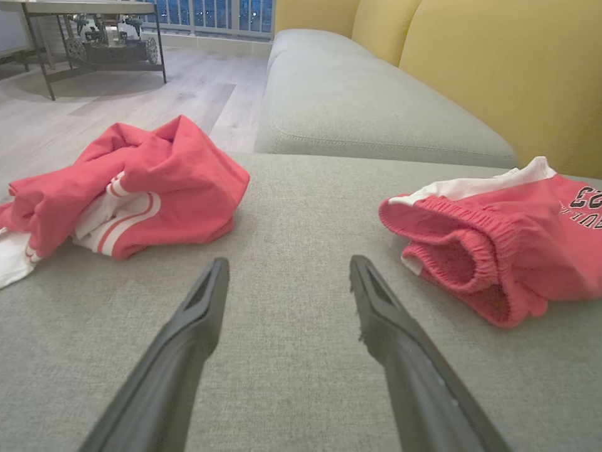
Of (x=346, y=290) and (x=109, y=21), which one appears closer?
(x=346, y=290)

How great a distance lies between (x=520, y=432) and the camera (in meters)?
0.168

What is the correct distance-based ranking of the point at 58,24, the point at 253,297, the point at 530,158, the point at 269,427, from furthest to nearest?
1. the point at 58,24
2. the point at 530,158
3. the point at 253,297
4. the point at 269,427

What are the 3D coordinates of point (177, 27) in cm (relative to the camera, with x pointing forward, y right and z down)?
(284.4, -120.7, -193.9)

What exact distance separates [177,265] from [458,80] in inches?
38.83

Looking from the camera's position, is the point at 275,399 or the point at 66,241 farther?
the point at 66,241

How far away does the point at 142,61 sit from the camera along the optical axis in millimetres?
2134

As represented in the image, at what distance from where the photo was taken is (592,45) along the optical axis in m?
0.528

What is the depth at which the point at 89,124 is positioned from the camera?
1.278 metres

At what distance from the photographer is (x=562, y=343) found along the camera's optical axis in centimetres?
21.0

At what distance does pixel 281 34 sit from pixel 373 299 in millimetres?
2277

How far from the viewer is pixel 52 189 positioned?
177mm

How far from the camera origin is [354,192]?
337 millimetres

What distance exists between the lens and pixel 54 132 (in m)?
1.186

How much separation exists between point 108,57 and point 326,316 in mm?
2551

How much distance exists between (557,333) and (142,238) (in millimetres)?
301

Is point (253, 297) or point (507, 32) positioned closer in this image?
point (253, 297)

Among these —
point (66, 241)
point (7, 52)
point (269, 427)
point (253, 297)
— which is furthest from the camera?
point (7, 52)

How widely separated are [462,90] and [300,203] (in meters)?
0.821

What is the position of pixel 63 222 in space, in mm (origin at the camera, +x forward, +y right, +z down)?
(188, -154, -2)

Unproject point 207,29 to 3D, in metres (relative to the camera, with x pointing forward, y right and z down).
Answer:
(2.863, -0.911, -1.924)

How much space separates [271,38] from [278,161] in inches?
122.50

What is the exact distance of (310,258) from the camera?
0.246m
